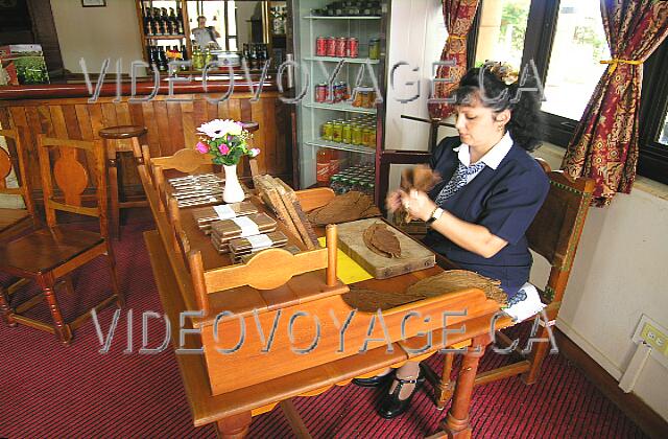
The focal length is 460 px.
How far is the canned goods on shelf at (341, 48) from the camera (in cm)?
323.6
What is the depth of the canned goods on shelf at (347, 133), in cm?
345.1
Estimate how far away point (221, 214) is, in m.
1.365
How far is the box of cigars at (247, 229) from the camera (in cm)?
121.0
